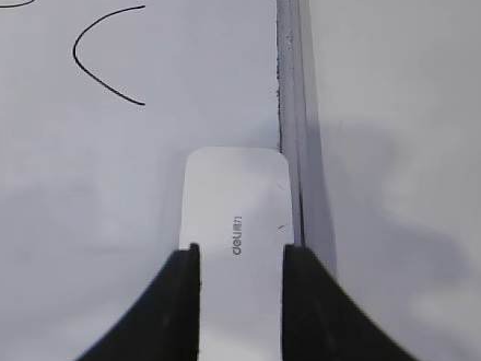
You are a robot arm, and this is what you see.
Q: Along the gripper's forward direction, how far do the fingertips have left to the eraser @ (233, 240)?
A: The gripper's remaining advance to be level with the eraser @ (233, 240) is 0.144 metres.
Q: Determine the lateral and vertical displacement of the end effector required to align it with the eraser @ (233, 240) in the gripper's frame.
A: The in-plane displacement from the gripper axis to the eraser @ (233, 240) amounts to 0.001 metres left and 0.078 metres down.
